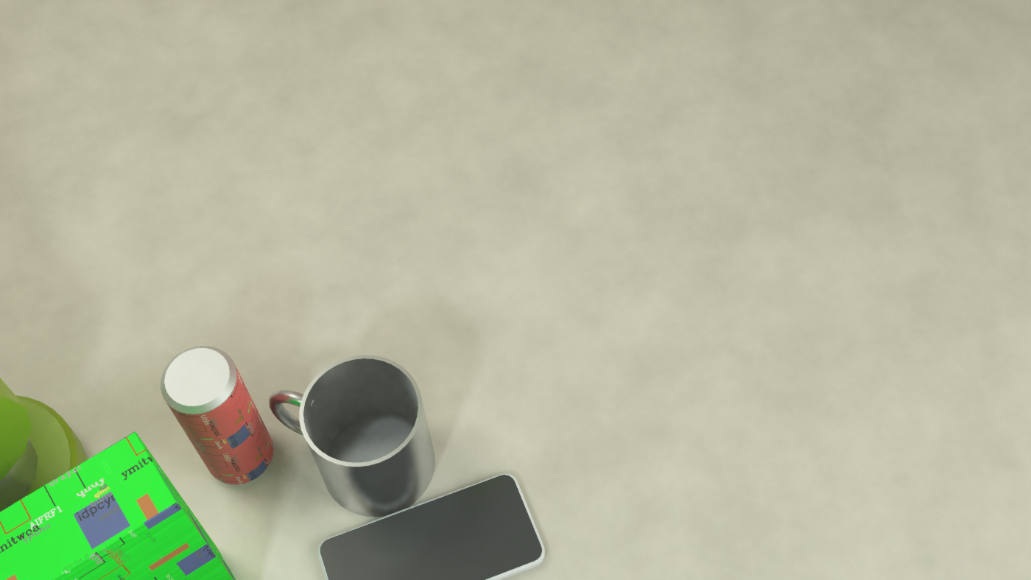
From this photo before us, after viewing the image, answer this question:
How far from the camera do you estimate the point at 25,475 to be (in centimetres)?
94.1

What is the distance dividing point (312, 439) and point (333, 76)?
40.2cm

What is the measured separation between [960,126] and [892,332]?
0.226 m

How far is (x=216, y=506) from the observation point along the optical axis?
97.6 centimetres

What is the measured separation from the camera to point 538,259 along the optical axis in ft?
3.540

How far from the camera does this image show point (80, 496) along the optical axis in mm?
760

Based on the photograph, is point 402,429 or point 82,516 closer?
point 82,516

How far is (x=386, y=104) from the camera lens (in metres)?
1.172

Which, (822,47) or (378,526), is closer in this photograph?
(378,526)

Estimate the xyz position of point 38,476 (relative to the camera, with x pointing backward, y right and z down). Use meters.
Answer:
(-0.957, -0.357, 0.140)

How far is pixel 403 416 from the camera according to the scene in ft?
3.281

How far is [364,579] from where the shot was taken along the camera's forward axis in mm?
933

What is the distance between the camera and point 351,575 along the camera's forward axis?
3.066ft

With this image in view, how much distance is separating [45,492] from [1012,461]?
688 mm

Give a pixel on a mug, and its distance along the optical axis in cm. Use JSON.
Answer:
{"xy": [364, 429], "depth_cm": 100.0}

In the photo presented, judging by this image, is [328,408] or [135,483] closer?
[135,483]

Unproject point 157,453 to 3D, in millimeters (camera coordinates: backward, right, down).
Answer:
(-1001, -281, 128)

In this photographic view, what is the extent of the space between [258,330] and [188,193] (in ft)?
0.524
